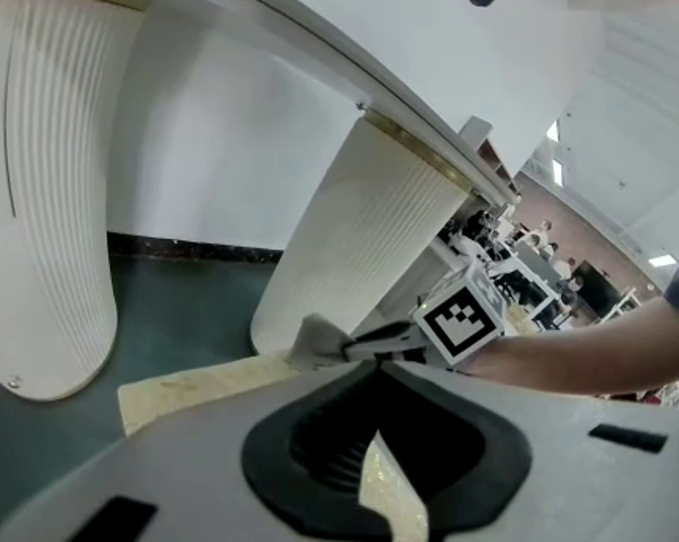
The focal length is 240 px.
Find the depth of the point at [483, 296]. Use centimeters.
Somewhere near 18.9 centimeters.

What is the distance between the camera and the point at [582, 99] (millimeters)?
I'd estimate 1371 millimeters.

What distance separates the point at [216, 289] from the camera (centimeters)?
Close to 83.3 centimeters.

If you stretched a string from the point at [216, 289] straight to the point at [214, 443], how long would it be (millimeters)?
My estimate is 873 millimeters.

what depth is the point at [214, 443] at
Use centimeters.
Around 6.0 centimeters.

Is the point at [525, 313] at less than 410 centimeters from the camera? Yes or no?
yes

